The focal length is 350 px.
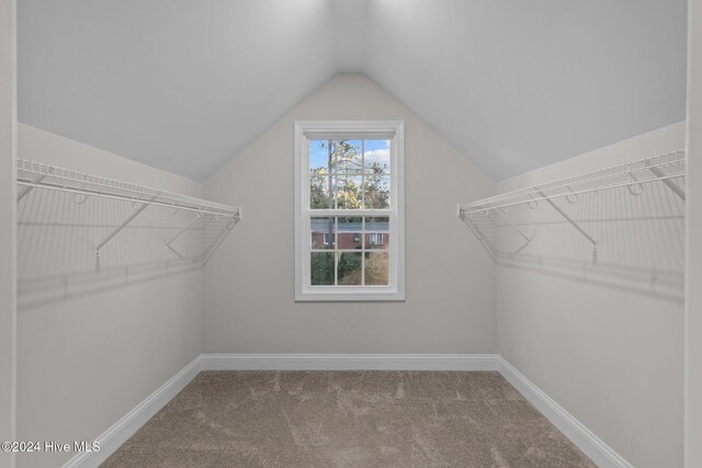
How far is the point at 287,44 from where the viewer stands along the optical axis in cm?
217

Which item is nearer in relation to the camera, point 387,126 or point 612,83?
point 612,83

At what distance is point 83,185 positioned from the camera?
161 centimetres

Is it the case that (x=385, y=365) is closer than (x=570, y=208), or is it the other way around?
(x=570, y=208)

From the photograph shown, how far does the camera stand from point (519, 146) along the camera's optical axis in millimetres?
2205

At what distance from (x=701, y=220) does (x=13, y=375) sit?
3.79 ft

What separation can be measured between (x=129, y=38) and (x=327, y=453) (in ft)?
6.91

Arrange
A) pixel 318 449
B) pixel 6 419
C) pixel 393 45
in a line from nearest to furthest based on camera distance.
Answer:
pixel 6 419, pixel 318 449, pixel 393 45

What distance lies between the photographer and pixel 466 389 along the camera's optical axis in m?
2.58

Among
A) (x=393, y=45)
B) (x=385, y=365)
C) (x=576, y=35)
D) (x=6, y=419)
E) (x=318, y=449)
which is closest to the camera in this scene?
(x=6, y=419)

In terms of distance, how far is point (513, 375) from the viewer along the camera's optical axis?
8.63ft

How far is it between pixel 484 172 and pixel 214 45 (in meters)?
2.23

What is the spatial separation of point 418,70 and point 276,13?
96 centimetres

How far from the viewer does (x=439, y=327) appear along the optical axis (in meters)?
2.97

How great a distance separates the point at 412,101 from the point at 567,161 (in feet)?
4.14

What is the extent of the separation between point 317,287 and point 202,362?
1145mm

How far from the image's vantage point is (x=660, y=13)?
106 cm

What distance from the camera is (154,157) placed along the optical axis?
6.93ft

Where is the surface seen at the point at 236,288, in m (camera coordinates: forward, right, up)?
(2.97, -0.97, -0.46)

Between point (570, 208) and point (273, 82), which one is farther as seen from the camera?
point (273, 82)

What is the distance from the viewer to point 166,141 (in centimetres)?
207

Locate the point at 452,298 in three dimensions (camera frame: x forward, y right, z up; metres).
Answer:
(2.97, 0.86, -0.55)

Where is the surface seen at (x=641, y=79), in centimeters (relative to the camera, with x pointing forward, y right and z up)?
(126, 105, 56)
